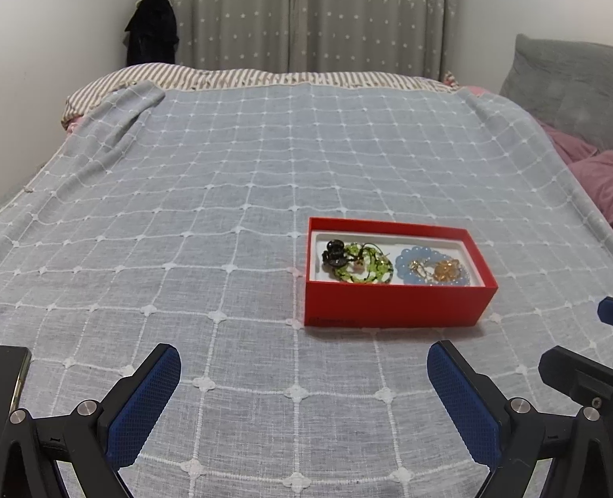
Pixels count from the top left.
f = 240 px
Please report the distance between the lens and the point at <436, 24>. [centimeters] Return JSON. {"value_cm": 163.7}
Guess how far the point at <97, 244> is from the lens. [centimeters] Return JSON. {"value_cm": 34.0}
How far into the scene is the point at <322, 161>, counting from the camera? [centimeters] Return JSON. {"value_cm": 58.8}
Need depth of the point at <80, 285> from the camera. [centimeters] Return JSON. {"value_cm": 27.4}
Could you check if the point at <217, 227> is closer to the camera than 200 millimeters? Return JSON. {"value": false}
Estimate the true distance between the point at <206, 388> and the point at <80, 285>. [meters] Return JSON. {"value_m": 0.220}
